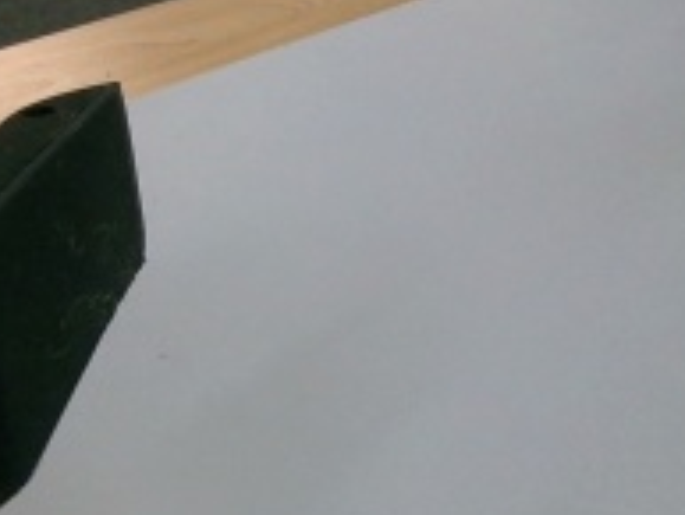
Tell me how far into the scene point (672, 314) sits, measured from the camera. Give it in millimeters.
Approximately 313 millimeters
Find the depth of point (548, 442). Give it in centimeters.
Approximately 27.1 centimeters
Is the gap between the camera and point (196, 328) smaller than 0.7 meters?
Yes
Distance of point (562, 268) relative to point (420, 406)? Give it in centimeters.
Approximately 9.5 centimeters
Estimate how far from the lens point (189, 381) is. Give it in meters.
Approximately 0.281 meters
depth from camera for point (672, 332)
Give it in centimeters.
Approximately 30.7 centimeters
